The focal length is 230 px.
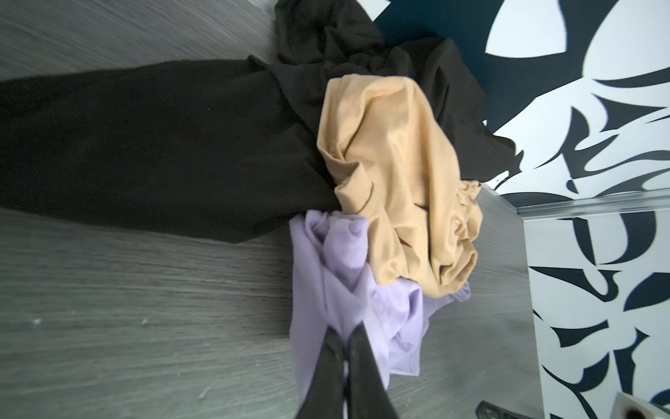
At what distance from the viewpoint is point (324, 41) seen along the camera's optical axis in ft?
0.682

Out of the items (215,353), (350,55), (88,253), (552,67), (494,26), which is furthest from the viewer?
(552,67)

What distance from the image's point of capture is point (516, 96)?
32.2 cm

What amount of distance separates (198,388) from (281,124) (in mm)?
159

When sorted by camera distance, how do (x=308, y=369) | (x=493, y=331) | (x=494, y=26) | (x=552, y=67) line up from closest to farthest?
(x=308, y=369), (x=494, y=26), (x=552, y=67), (x=493, y=331)

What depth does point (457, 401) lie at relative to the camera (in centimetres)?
31.3

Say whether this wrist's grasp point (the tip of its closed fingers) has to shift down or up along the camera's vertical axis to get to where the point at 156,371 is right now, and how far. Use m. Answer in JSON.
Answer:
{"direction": "down", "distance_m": 0.035}

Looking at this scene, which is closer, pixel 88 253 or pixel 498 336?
pixel 88 253

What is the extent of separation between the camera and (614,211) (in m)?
0.575

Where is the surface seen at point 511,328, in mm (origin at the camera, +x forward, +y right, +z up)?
(483, 348, -248)

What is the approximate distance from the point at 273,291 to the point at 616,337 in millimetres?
793

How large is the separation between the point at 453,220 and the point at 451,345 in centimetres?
19.5

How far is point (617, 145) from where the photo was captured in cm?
40.1

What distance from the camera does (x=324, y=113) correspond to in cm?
16.0

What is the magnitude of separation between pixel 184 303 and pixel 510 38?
1.208 feet

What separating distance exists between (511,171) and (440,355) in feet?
1.304

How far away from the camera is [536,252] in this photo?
0.672 metres

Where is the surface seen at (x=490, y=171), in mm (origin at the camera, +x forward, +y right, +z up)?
(269, 169, 31)

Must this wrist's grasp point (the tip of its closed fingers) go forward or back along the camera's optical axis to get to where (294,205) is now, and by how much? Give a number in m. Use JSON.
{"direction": "forward", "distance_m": 0.044}

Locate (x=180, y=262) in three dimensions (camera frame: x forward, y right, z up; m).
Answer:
(0.140, -0.097, -0.034)

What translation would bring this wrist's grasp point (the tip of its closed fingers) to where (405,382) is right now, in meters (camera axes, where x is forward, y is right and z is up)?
(0.159, 0.068, -0.133)

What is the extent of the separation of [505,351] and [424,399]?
0.916ft

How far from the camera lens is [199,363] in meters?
0.139

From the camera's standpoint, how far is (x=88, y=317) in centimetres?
11.4

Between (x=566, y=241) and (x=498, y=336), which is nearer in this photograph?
(x=498, y=336)

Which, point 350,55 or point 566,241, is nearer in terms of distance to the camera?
point 350,55

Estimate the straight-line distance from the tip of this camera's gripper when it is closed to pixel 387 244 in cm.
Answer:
7.5
